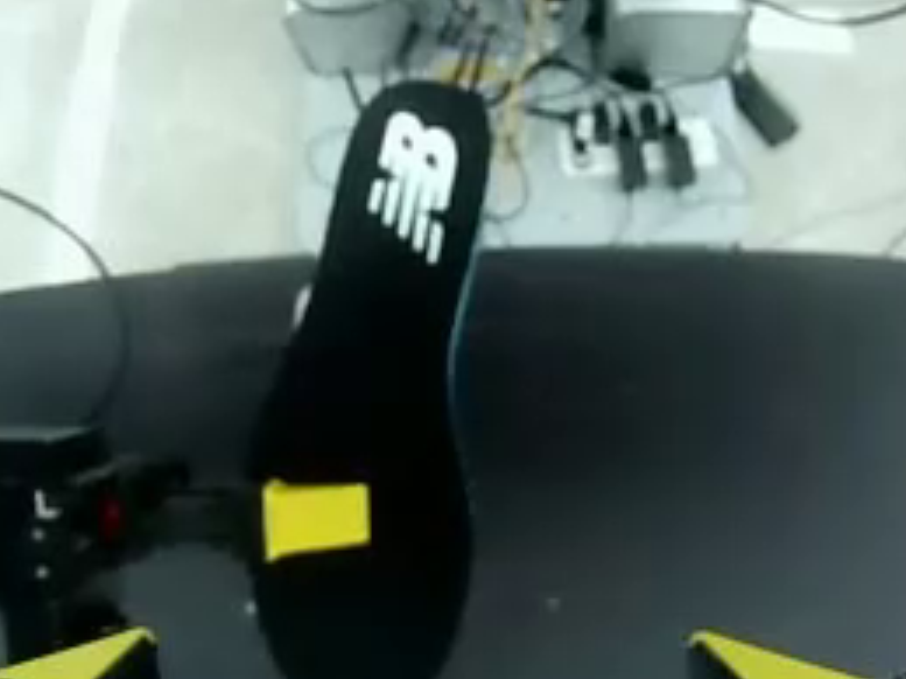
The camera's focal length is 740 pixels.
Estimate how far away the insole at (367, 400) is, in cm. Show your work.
True size ≈ 6.9 cm
Edge pixels: (267, 395), (448, 405)
Size in the image = √((448 - 267)² + (405 - 395)²) = 181 px
Distance from the camera = focal length × true size / size in the image = 740 × 6.9 / 181 = 28.2 cm
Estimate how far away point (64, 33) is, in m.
1.584
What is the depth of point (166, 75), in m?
1.498
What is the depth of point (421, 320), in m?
0.278
